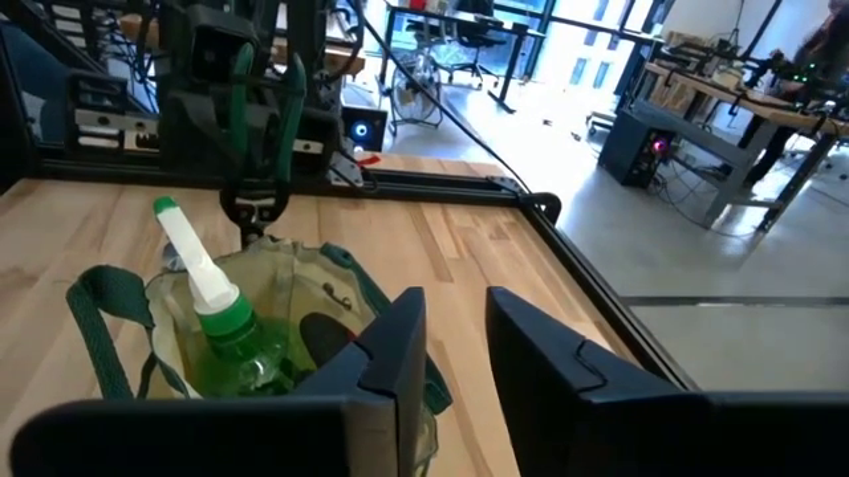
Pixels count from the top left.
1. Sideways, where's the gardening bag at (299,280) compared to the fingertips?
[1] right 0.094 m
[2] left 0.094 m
[2] left 0.094 m
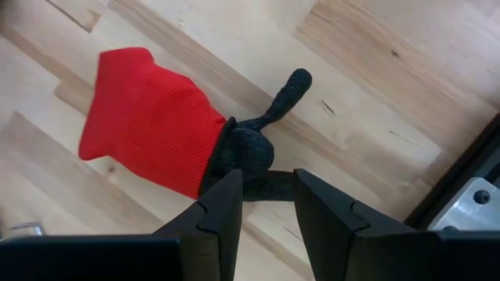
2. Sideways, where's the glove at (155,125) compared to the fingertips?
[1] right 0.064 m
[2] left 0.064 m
[2] left 0.064 m
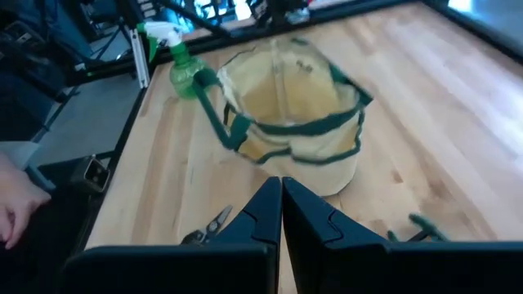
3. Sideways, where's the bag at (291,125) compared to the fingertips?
Right 0.019 m
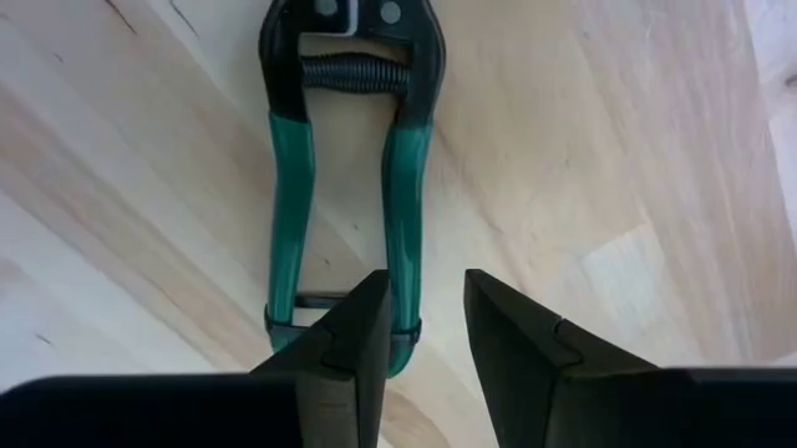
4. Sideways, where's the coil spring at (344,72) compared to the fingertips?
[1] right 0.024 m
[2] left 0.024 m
[2] left 0.024 m
